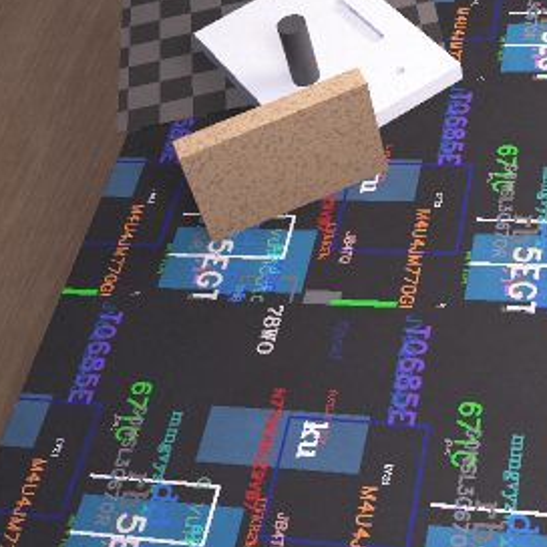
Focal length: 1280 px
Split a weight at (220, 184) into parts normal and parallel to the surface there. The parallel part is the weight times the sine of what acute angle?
90 deg
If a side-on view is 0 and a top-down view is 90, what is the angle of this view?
48 deg
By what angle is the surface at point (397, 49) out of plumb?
90 deg
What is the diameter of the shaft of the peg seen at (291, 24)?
2.5 cm
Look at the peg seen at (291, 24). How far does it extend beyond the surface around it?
6.2 cm
